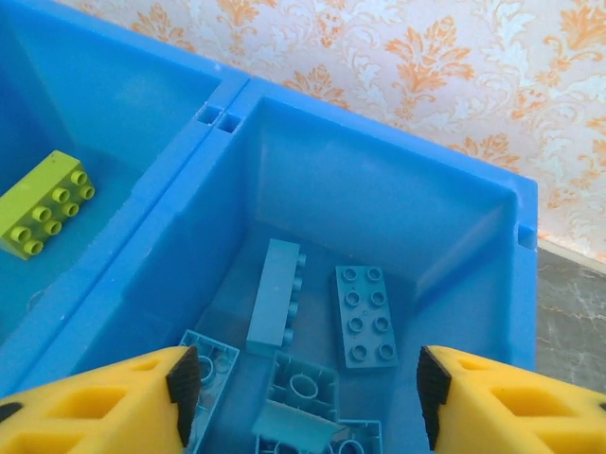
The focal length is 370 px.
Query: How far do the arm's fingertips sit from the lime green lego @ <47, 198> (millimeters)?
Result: Roughly 211 millimeters
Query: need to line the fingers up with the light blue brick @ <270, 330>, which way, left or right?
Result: Left
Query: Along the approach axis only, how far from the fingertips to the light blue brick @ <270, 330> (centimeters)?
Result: Roughly 8.6 centimeters
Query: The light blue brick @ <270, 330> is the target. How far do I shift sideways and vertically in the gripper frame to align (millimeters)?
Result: Left by 20 millimeters and down by 67 millimeters
